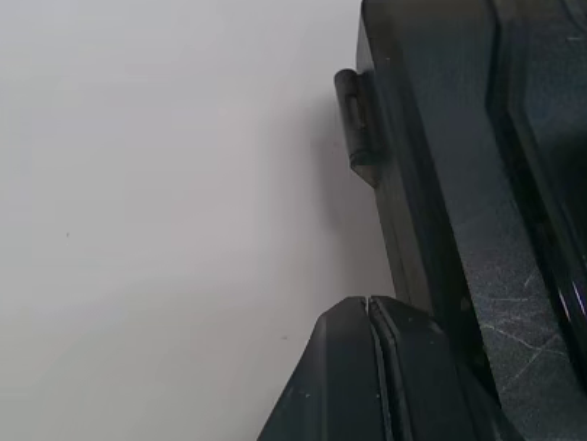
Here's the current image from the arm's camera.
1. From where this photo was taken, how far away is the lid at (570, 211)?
9.4 cm.
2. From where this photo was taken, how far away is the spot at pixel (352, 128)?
12.0 cm.
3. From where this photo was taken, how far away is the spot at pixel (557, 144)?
10.2 cm.
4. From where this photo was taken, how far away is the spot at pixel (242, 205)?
13.4 cm.
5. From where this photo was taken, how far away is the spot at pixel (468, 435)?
6.0 cm.
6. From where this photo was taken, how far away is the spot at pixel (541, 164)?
10.0 cm.
